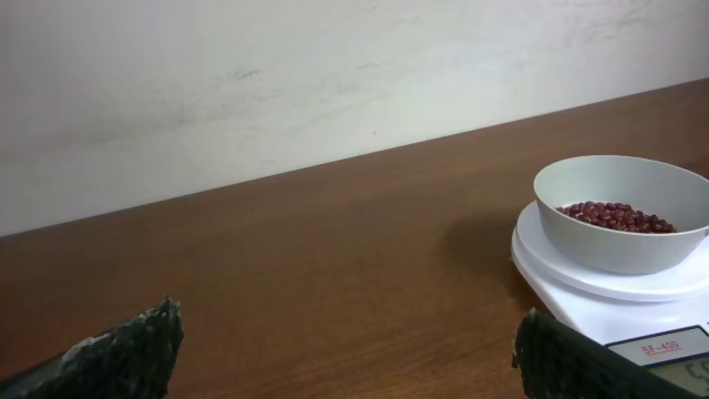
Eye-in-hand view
Query: Where is the white bowl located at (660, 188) left-right relative to the gripper fingers, and how far (centimetres)? Round it. Answer in JSON. Count right as positive.
Result: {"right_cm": 25}
Query: Along the approach direction, how far must the gripper still advance to reach the scale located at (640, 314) (centimetres)? Round it. Answer in JSON.
Result: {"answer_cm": 12}
Query: How far forward, along the gripper's axis, is the white bowl from the tips of the jaws (centimetres)? Round it. Answer in JSON.
Result: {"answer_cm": 20}
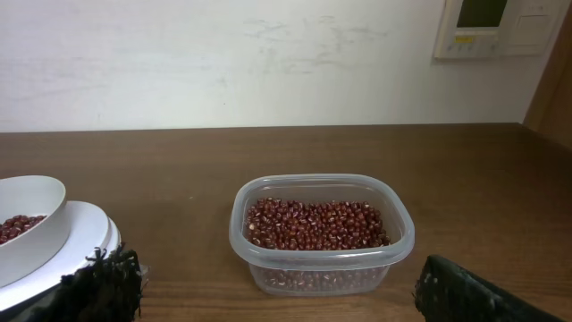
Query: Where is the white bowl located at (32, 193) left-right relative to the gripper fingers, and how far (centimetres)? Round it. Answer in JSON. Positive means right.
Result: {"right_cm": -27}
Query: Along the approach direction, how far must the gripper still advance to reach the white bowl located at (32, 193) (centimetres)? Round it. Answer in JSON.
Result: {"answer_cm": 19}
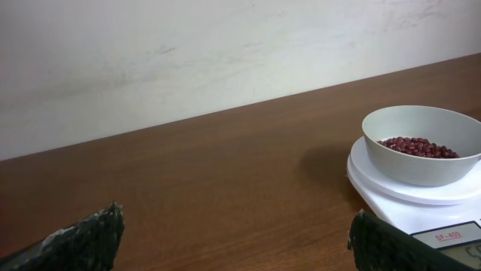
Query: Where is the white bowl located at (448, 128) left-right relative to the gripper fingers, and how far (centimetres)? Round it. Answer in JSON. Use signs: + is right.
Result: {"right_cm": 25}
Query: Along the approach direction, how far must the gripper still advance to reach the white bowl (centimetres)? Round it. Answer in JSON.
Result: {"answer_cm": 20}
